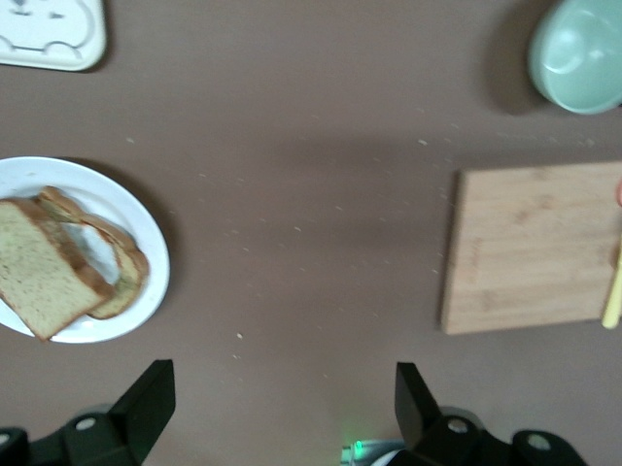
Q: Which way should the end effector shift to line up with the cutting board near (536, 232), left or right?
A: right
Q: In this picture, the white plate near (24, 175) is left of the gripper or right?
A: left
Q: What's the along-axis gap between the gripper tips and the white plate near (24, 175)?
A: 22.4 centimetres
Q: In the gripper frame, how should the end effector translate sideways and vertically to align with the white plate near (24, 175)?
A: left by 27.6 centimetres, up by 9.4 centimetres
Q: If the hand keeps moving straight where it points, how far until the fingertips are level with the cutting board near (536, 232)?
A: 31.9 centimetres
